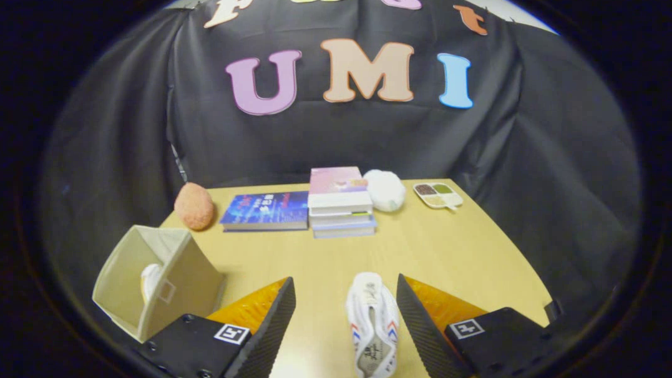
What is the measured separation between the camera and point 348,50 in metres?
0.623

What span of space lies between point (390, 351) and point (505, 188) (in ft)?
3.347

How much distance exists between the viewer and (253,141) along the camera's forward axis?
0.805 metres

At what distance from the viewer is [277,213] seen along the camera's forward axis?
560mm

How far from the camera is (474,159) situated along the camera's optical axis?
0.805 meters

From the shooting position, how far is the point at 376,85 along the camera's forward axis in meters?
0.703

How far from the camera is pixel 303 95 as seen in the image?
2.372ft

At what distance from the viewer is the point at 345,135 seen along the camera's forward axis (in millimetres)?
813

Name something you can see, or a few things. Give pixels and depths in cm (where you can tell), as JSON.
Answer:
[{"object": "white shoe", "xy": [372, 325], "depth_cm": 23.5}, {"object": "blue book", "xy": [266, 211], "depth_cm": 56.7}, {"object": "orange sponge-like ball", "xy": [194, 206], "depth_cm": 53.2}, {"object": "beige fabric storage box", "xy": [159, 285]}, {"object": "wooden table", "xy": [442, 252], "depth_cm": 44.6}, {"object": "small divided tray", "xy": [438, 195], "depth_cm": 67.8}]

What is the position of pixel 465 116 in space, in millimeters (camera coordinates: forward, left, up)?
(737, -574, 389)

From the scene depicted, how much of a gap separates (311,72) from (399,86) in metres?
0.349

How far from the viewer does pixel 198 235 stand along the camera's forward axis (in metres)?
0.503

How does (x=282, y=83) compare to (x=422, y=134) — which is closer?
(x=282, y=83)

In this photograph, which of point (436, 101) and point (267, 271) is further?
point (436, 101)

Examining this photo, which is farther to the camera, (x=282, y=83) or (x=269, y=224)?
(x=282, y=83)

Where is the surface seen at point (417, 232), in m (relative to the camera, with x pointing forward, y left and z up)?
(0.526, -0.225, -0.136)

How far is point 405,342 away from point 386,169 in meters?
0.770

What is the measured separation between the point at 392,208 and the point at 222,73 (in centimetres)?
90.9
